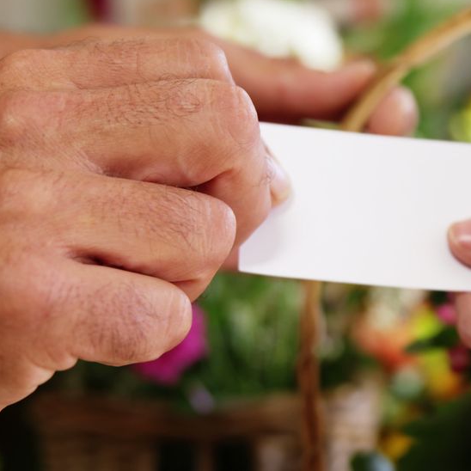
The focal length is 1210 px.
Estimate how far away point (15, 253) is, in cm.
30.2
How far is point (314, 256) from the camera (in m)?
0.384
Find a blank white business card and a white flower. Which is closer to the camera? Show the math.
Blank white business card: pixel (382, 211), depth ≈ 39.6 cm
White flower: pixel (276, 27), depth ≈ 70.8 cm
Comparison: 39.6 < 70.8
Answer: blank white business card
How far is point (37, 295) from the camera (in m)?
0.301
